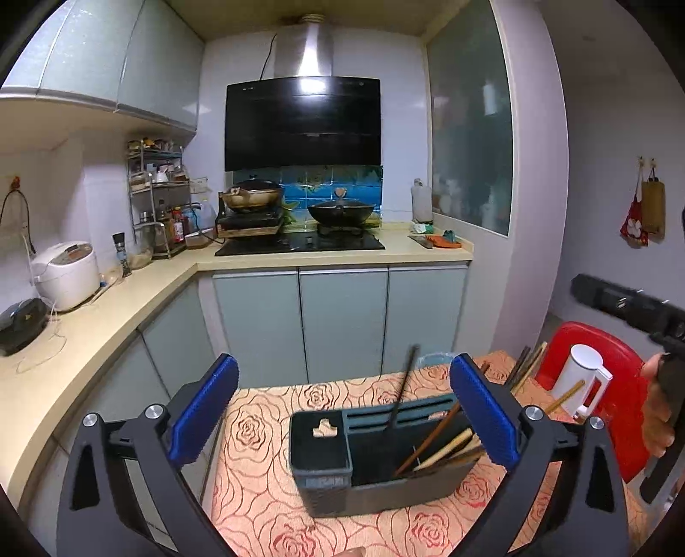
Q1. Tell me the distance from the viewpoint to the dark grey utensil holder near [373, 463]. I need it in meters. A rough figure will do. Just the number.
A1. 0.26

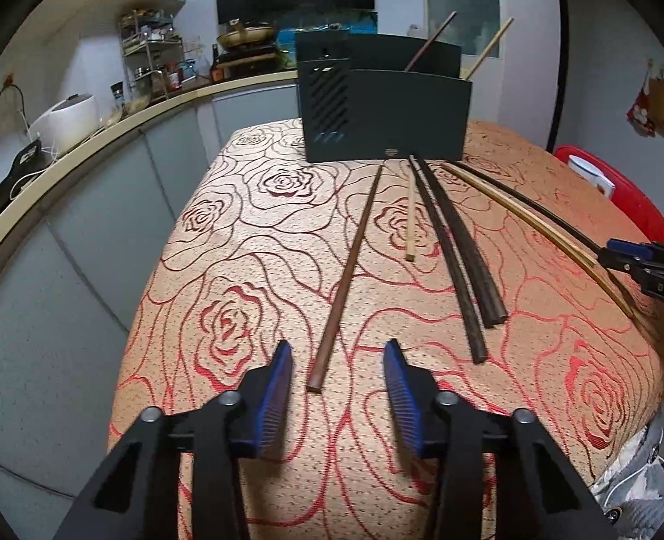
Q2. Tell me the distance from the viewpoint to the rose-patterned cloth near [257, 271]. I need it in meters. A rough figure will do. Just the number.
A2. 0.18

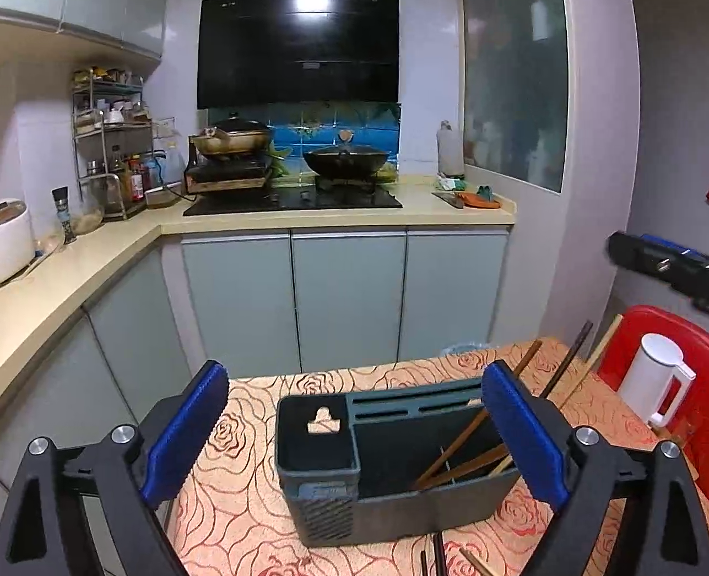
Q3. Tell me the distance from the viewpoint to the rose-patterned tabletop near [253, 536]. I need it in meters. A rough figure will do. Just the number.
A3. 0.28

